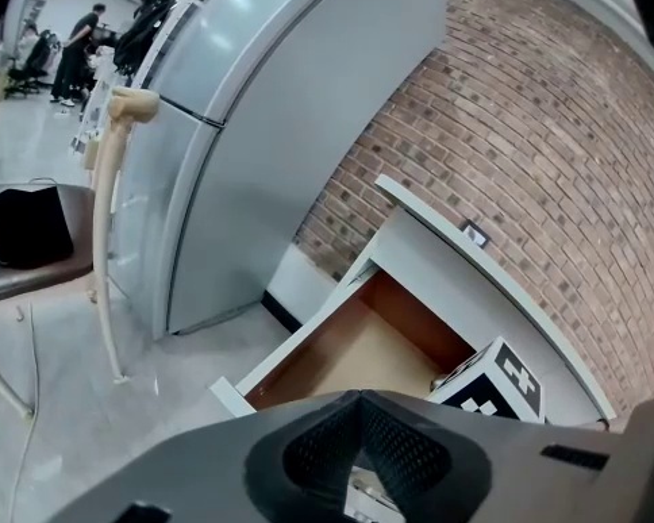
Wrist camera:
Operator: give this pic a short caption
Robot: gripper view of a small cabinet by a brick wall
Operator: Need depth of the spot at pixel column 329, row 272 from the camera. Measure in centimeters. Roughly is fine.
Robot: 92
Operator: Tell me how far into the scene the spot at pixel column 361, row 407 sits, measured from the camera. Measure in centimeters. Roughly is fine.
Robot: 9
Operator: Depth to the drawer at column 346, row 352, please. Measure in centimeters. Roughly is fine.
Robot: 33
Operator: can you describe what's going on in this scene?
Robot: a dark gripper points down at a white cabinet with a pulled-out drawer, and a cube with black and white marker patterns is by the drawer. a tall grey fridge-like cabinet and a brick-patterned wall are behind it. off to the left there's a chair on a pale shiny floor, and a person in dark clothes stands in the background.
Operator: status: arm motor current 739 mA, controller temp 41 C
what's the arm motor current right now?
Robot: 739 mA
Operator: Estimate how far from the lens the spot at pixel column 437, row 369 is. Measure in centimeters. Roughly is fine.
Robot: 33
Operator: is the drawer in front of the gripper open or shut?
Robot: it's open.
